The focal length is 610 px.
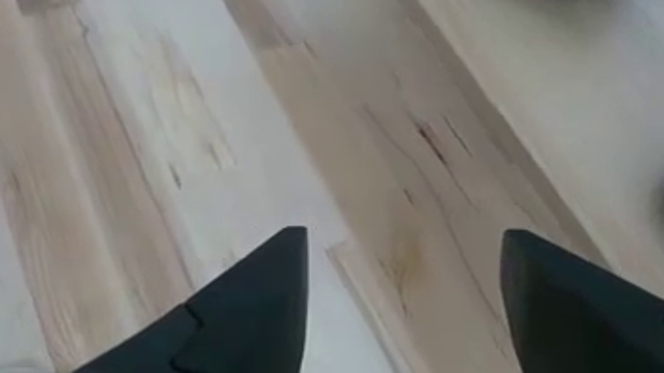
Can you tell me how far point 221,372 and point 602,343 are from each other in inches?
1.75

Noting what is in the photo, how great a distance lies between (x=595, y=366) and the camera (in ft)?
0.25

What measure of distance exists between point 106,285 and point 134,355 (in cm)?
29.5

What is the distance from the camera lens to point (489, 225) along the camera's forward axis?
389 millimetres

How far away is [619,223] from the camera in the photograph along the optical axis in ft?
0.74

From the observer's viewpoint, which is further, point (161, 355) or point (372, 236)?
point (372, 236)

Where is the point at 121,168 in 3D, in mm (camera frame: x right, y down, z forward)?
(-126, -11, 373)

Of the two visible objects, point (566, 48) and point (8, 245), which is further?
point (8, 245)

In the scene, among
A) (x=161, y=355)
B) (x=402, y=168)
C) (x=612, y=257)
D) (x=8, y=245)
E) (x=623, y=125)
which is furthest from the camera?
(x=402, y=168)

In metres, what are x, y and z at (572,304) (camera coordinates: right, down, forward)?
(0.031, 0.015, 0.080)

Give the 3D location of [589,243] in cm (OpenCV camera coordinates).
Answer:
(9.4, 2.1, 22.2)

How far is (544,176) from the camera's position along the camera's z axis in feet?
0.77

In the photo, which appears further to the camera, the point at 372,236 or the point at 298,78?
the point at 298,78

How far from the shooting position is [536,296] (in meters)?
0.09

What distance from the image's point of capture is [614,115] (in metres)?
0.25

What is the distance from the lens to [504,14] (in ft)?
0.89

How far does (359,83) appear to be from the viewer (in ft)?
1.41

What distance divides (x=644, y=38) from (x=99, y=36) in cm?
33.5

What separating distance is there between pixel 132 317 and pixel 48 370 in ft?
0.15

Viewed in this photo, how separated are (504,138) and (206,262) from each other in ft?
0.61

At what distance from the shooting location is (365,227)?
37.6 centimetres

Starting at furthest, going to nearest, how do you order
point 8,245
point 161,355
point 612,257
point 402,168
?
point 402,168 → point 8,245 → point 612,257 → point 161,355

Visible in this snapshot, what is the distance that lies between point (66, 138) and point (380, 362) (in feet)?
0.75
